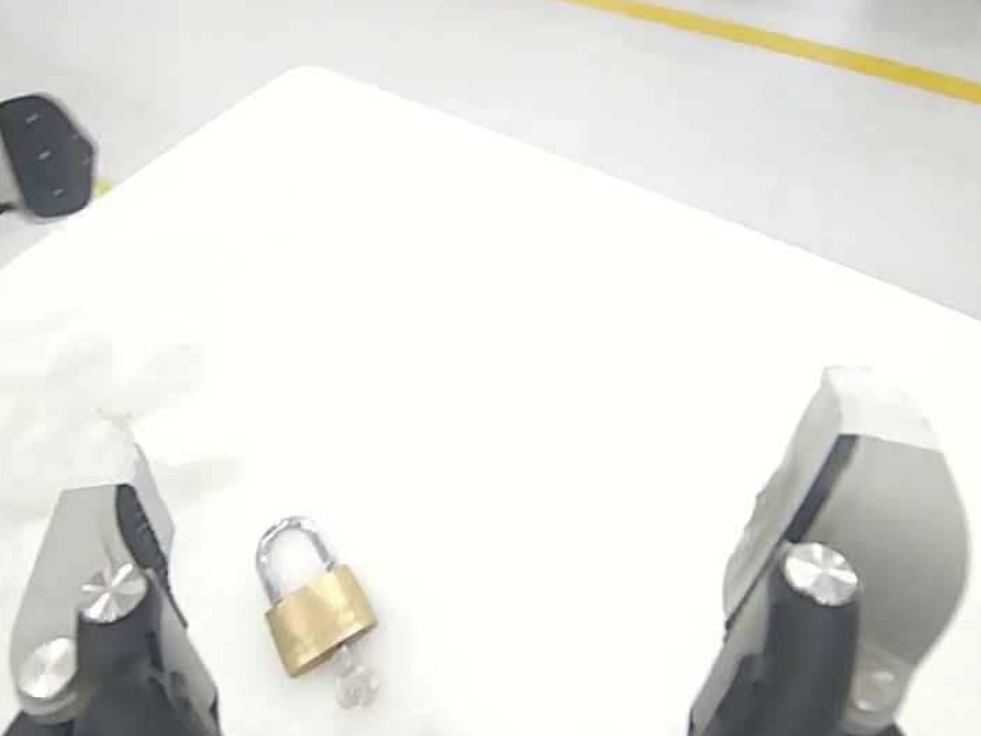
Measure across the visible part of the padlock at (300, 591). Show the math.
True size ~ 4.1 cm
Endpoints: (269, 608), (346, 567)
Apparent size = sqrt((346 - 269)**2 + (608 - 567)**2) = 87 px
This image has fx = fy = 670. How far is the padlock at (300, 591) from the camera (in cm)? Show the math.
Distance from the camera = focal length * true size / apparent size = 670 * 4.1 / 87 = 31.6 cm
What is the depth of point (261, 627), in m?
0.320
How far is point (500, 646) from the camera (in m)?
0.297
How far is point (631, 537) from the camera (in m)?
0.317
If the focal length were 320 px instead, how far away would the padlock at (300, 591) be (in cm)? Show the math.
Distance from the camera = focal length * true size / apparent size = 320 * 4.1 / 87 = 15.1 cm
